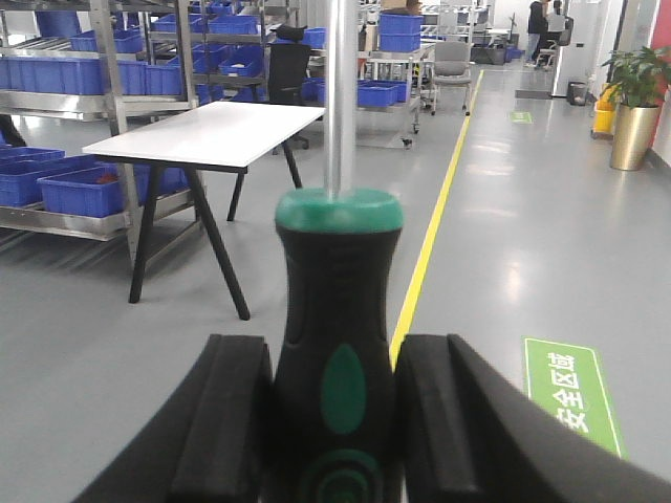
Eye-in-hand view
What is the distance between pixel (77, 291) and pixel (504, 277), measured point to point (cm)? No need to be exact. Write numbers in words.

two hundred centimetres

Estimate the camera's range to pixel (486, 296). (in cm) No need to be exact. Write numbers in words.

two hundred thirty-seven centimetres

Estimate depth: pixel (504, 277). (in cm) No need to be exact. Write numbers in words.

two hundred fifty-three centimetres

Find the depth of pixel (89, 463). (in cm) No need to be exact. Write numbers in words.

one hundred forty-nine centimetres

